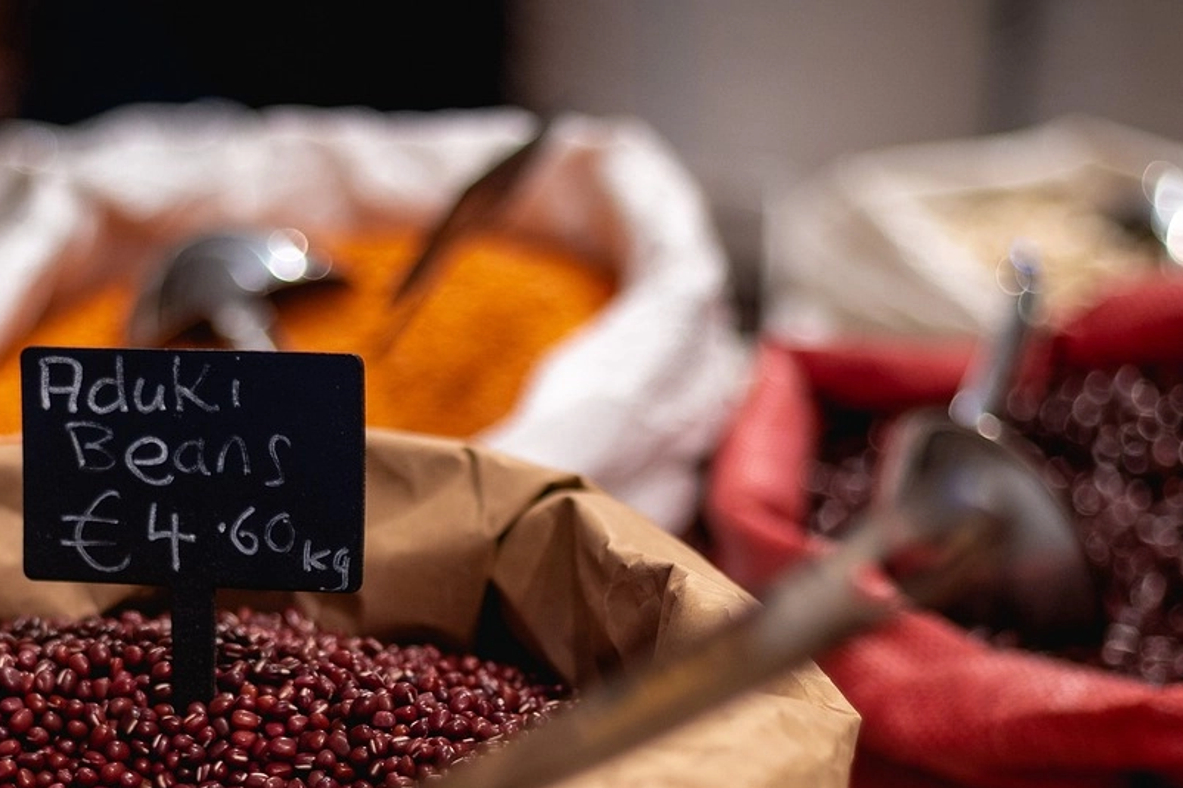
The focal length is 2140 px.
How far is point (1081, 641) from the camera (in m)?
0.878
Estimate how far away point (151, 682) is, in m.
0.667
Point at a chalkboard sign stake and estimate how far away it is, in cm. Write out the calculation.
Pixel: (193, 644)
Endpoints: (185, 712), (193, 580)
Size in the image = √((193 - 185)² + (712 - 580)²) = 132 px
Real size ≈ 4.0 cm
Depth = focal length · real size / size in the image = 2140 · 4.0 / 132 = 64.8 cm
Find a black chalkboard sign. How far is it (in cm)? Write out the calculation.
Pixel: (193, 475)
Endpoints: (24, 464), (363, 490)
Size in the image = √((363 - 24)² + (490 - 464)²) = 340 px
Real size ≈ 10.0 cm
Depth = focal length · real size / size in the image = 2140 · 10.0 / 340 = 62.9 cm
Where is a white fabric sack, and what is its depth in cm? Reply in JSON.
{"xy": [263, 170], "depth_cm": 117.2}
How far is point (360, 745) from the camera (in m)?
0.628
